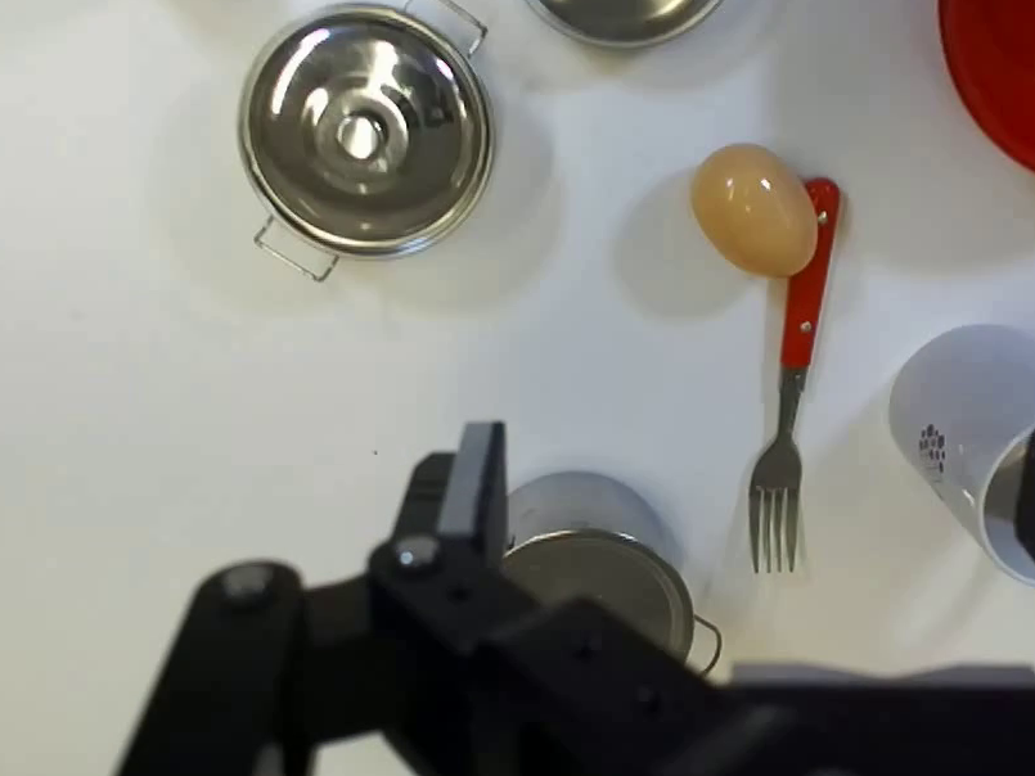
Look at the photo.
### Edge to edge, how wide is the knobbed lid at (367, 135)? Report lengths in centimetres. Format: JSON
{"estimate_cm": 9.8}

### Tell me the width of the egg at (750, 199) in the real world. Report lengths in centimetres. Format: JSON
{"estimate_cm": 6.1}

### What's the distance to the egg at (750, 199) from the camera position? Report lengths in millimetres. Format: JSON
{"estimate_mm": 386}

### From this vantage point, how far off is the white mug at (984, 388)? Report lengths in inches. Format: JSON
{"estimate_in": 15.6}

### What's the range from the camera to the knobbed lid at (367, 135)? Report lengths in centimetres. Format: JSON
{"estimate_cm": 37.5}

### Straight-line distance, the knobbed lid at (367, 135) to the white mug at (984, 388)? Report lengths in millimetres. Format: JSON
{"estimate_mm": 274}

